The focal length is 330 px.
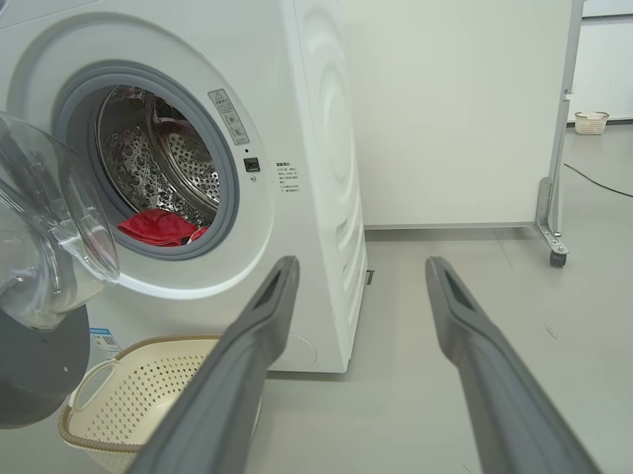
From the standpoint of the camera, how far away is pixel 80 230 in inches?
16.57

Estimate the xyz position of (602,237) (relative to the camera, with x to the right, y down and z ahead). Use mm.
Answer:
(961, -1, 990)

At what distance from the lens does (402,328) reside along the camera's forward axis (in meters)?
0.77

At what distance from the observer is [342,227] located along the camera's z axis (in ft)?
2.13

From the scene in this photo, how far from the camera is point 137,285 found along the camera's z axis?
2.150 ft

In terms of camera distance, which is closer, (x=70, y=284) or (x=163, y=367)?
(x=70, y=284)

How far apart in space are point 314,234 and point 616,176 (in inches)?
70.94

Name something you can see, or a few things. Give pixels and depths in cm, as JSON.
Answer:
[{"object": "machine", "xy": [316, 164], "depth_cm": 49.2}, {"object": "small basket", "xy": [590, 122], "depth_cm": 228.7}]

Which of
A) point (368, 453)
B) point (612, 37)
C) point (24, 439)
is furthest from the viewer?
point (612, 37)

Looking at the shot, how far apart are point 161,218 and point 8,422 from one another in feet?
1.41

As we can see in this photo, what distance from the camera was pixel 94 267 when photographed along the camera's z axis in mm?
416

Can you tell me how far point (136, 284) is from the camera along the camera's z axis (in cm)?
65.5

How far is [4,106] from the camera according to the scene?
0.54 m

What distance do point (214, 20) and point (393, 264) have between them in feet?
2.69

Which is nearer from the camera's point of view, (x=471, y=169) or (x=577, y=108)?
(x=471, y=169)

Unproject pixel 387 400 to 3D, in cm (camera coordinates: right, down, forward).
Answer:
(13.4, 31.5, 59.1)

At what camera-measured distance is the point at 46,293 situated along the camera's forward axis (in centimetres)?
37.0

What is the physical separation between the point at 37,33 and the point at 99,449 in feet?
1.92
